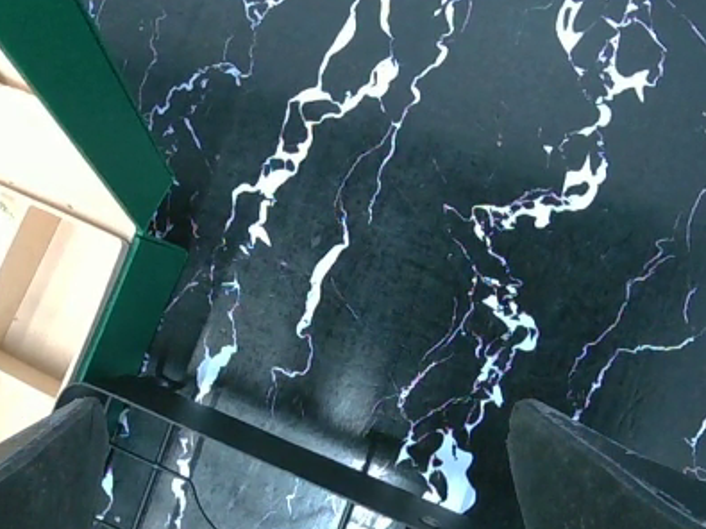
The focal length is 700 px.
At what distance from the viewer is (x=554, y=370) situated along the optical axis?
321 millimetres

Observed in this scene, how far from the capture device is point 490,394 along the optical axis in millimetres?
323

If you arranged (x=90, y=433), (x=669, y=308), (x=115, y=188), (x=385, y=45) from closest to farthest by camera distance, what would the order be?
(x=90, y=433)
(x=115, y=188)
(x=669, y=308)
(x=385, y=45)

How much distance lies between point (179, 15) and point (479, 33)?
150 mm

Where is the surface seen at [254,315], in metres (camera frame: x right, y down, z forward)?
(-0.048, 0.025, 0.340)

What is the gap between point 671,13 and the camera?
333mm

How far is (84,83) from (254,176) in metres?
0.14

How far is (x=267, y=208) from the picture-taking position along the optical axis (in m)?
0.34

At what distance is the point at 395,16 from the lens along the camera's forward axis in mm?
348

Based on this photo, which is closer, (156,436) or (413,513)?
(413,513)

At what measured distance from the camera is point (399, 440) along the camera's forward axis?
32.6 cm

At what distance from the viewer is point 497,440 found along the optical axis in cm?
32.1

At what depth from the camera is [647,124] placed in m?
0.33

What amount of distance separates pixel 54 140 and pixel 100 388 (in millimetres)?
99

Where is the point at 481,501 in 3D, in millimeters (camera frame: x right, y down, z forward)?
(59, 109, 318)

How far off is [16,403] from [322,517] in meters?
0.17

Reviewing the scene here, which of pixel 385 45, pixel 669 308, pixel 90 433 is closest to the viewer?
pixel 90 433

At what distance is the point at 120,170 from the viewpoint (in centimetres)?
25.7

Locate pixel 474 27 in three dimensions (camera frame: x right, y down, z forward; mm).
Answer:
(57, -111, 343)

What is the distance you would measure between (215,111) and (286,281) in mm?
93

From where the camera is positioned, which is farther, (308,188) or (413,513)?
(308,188)

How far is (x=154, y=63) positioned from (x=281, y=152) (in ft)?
0.27
